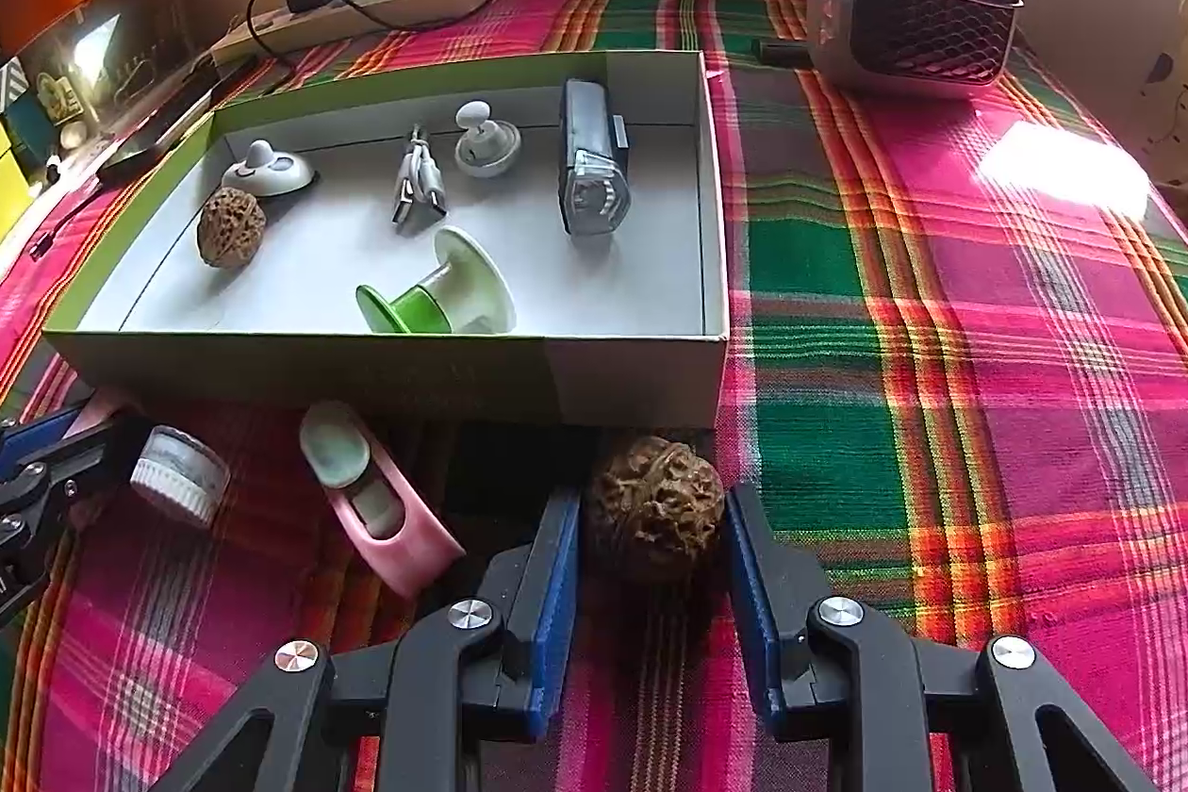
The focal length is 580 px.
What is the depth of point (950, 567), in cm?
11.8
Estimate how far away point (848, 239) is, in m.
0.190
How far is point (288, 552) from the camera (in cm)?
12.2
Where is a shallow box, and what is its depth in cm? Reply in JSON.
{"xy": [611, 339], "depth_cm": 11.6}
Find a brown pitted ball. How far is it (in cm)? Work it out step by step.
Pixel: (652, 501)
Edge pixels: (638, 581), (670, 440)
Apparent size = √((670 − 638)² + (581 − 440)²) = 145 px
Real size ≈ 2.9 cm
Distance = focal length × real size / apparent size = 580 × 2.9 / 145 = 11.6 cm
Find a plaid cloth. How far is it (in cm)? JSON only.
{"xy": [1014, 411], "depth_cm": 14.4}
